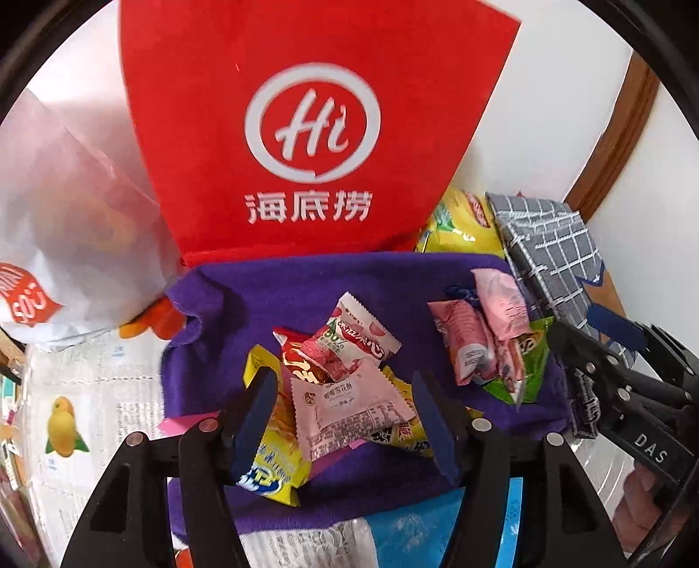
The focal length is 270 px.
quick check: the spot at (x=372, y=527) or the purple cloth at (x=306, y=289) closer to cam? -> the spot at (x=372, y=527)
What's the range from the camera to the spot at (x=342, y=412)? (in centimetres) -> 15.3 centimetres
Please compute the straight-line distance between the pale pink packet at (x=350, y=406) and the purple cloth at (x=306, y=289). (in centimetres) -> 12.2 centimetres
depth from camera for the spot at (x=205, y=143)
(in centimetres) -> 12.6 centimetres
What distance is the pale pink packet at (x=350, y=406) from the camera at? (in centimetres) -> 15.7 centimetres
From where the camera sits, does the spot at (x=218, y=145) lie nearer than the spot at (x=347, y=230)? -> yes
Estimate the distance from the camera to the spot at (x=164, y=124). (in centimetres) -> 10.3 centimetres
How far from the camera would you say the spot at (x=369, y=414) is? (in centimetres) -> 15.5 centimetres
